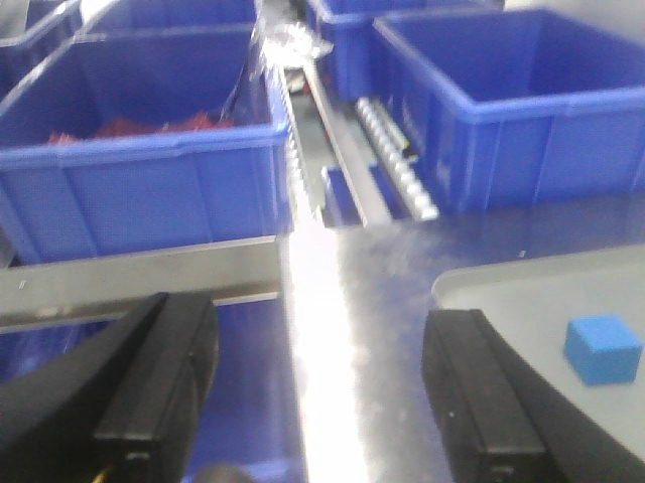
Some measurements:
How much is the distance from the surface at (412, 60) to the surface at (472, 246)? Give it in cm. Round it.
31 centimetres
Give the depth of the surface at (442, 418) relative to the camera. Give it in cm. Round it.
10 centimetres
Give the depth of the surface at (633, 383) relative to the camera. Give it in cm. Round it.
36 centimetres
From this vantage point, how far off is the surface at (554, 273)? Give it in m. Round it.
0.49 metres
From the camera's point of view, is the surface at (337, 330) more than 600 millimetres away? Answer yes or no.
No
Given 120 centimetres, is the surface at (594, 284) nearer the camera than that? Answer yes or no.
Yes
